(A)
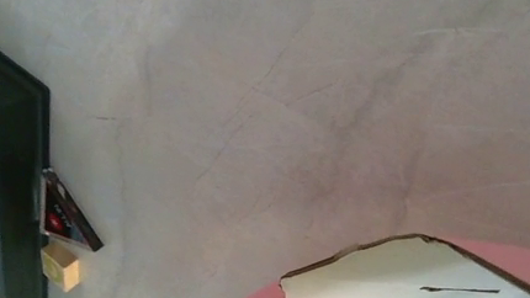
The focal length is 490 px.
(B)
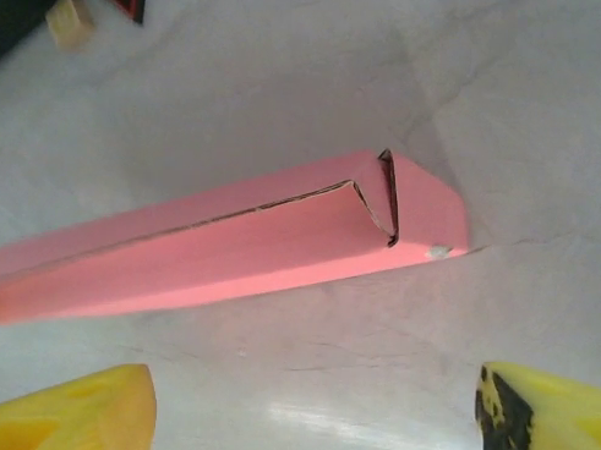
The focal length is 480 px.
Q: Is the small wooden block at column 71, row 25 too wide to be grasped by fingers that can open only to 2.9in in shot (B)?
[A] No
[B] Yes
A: [A]
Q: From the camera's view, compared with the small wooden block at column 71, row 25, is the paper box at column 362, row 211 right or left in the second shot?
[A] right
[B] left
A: [A]
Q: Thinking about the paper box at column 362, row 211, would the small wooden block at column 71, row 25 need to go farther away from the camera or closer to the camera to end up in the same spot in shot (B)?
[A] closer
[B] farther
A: [A]
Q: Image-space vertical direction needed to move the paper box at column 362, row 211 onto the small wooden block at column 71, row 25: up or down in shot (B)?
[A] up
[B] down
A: [A]
